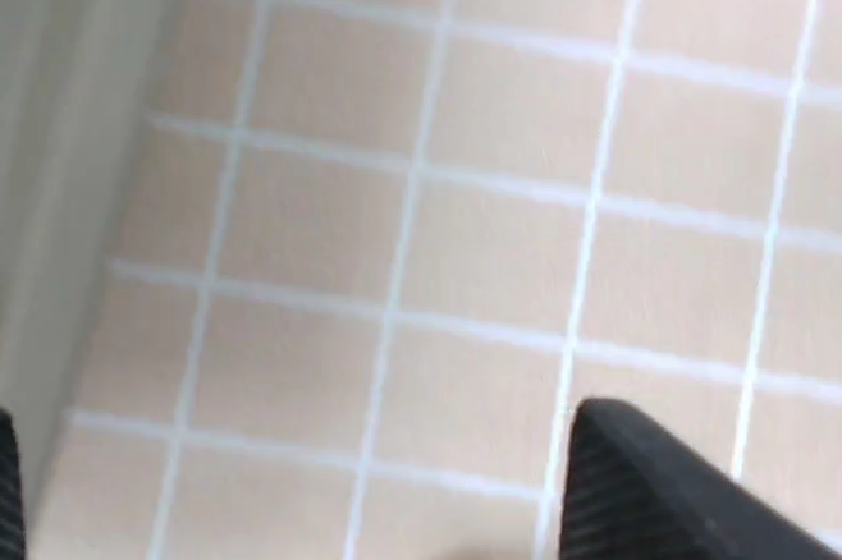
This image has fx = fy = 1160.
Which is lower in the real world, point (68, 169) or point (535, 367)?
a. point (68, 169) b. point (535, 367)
b.
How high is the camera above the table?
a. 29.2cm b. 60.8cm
a.
